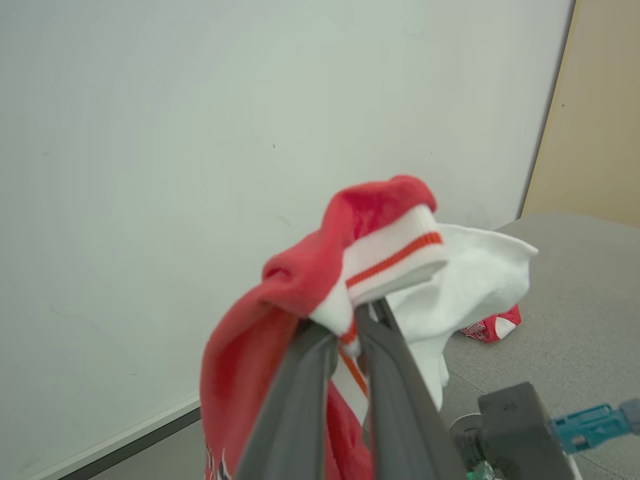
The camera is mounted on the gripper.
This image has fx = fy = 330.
**Question:** i need the depth for the grey seat at x=611, y=299
**Answer:** 0.56m

**Question:** From the camera's point of view, is the surface at x=245, y=178 or the white wall at x=111, y=167 farther away?
**Answer:** the surface at x=245, y=178

**Question:** Checking: how far is the surface at x=41, y=88 from my camera right now?
**Answer:** 0.44m

